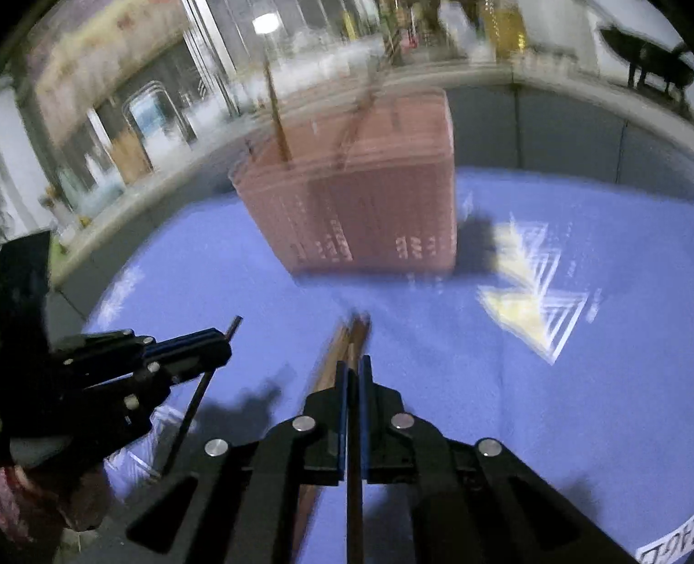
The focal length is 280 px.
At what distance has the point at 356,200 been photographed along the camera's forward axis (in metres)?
0.197

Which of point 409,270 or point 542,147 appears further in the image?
point 542,147

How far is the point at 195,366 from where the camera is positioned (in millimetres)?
114

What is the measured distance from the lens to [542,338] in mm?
145

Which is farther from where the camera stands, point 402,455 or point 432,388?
point 432,388

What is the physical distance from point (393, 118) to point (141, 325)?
1.223 ft

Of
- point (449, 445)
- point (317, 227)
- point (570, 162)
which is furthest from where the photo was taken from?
point (570, 162)

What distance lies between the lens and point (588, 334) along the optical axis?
5.21 inches

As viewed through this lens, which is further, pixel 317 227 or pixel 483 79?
pixel 483 79

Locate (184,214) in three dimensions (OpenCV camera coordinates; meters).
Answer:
(-0.375, -0.162, 0.564)

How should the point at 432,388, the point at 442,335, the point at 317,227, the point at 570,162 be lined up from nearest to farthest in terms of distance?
the point at 432,388
the point at 442,335
the point at 317,227
the point at 570,162

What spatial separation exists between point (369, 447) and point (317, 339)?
0.130m

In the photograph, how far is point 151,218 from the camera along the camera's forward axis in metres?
0.677

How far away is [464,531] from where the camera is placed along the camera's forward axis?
1.41 inches

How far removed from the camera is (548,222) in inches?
8.56

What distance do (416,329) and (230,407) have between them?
0.466 ft

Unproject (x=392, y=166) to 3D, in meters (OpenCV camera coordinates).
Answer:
(0.030, -0.076, 0.174)

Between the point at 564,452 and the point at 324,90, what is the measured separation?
789 millimetres

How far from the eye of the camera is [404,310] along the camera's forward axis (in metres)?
0.194

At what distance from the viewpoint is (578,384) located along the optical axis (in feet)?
0.379

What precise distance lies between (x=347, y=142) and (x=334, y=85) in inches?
20.95

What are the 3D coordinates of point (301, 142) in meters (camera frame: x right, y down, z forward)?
(-0.043, -0.134, 0.245)

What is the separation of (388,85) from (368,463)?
0.738 m
